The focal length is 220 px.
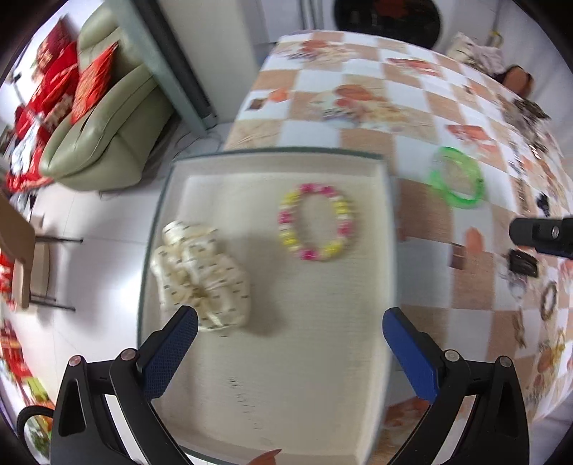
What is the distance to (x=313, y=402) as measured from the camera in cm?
15.4

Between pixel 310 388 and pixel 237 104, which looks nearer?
pixel 310 388

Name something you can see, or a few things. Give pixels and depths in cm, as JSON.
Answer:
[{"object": "cream fabric scrunchie", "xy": [201, 275], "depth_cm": 15.8}, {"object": "table", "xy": [358, 107], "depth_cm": 23.4}]

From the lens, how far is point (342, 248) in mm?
187

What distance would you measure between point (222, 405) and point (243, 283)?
0.12 m

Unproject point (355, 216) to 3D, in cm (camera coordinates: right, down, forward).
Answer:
(6.1, -2.5, 19.4)

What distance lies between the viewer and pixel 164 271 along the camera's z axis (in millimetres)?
147

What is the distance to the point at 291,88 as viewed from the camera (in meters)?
0.26

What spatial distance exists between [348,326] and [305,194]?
0.12m

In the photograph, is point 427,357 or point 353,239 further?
point 353,239

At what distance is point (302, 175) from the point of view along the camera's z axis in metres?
0.21

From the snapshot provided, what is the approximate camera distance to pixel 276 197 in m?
0.21

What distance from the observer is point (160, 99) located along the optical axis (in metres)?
0.71

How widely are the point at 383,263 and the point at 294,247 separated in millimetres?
78

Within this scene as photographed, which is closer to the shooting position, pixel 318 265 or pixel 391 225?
pixel 391 225

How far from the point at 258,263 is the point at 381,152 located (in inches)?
6.94

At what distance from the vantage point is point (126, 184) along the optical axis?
2.613ft

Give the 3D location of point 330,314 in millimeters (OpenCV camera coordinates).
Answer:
(34, 59, 174)
